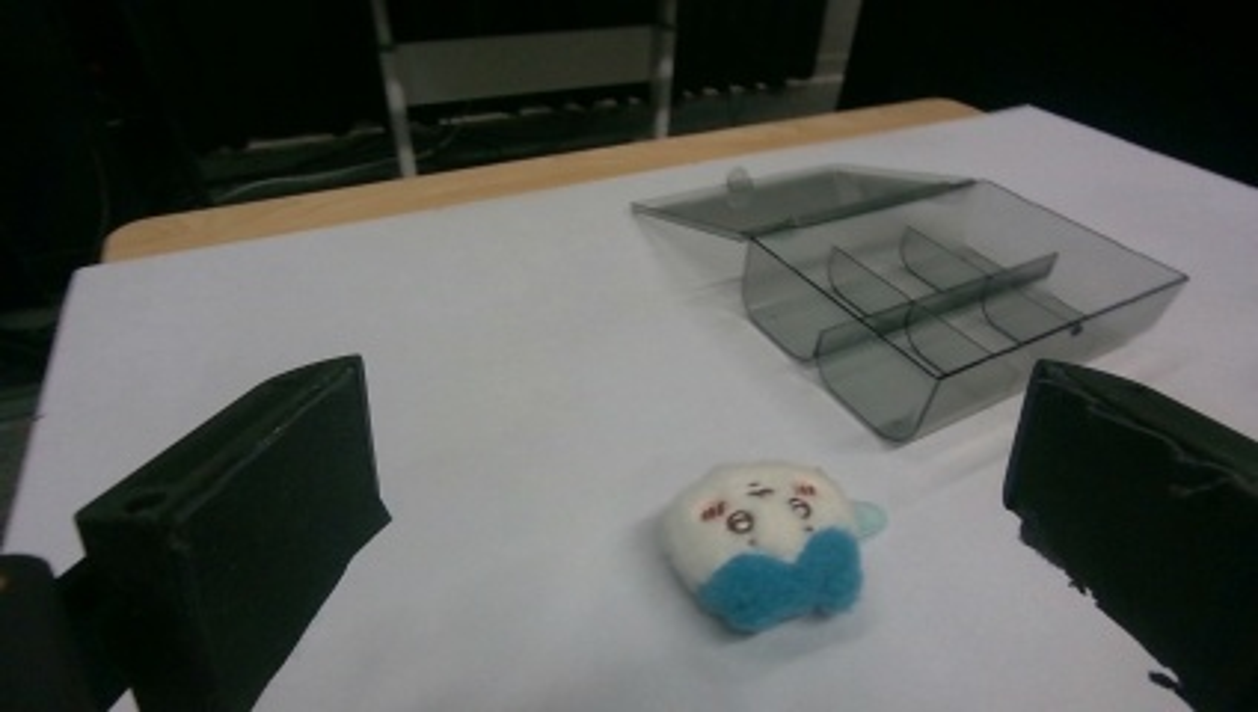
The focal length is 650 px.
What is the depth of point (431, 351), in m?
0.316
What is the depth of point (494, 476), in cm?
25.8
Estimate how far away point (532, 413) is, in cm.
28.5
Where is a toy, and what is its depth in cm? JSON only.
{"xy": [769, 541], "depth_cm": 20.3}
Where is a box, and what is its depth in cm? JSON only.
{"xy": [962, 298], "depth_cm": 34.6}
